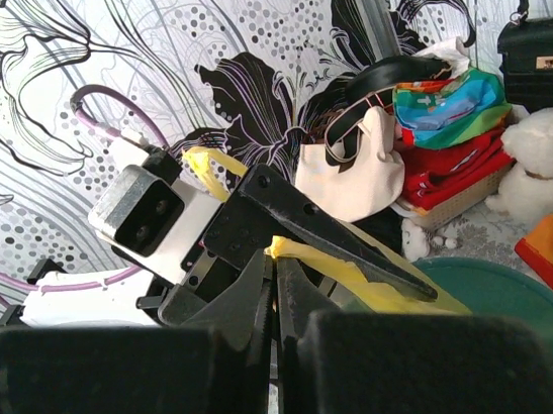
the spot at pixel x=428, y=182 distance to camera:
27.6 inches
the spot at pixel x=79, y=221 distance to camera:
30.7 inches
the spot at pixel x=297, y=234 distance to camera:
7.4 inches
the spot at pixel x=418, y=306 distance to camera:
7.3 inches
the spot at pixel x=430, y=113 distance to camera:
29.8 inches
